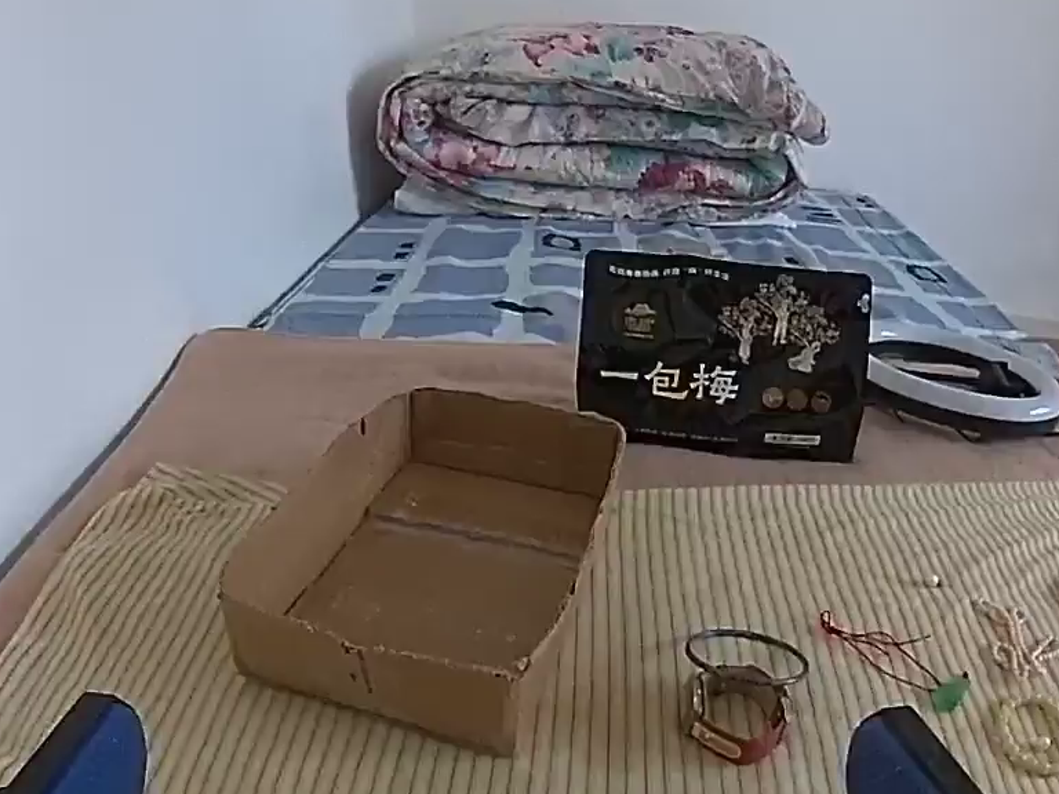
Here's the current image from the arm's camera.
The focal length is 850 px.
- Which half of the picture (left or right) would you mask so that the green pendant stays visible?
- left
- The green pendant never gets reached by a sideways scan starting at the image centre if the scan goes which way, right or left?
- left
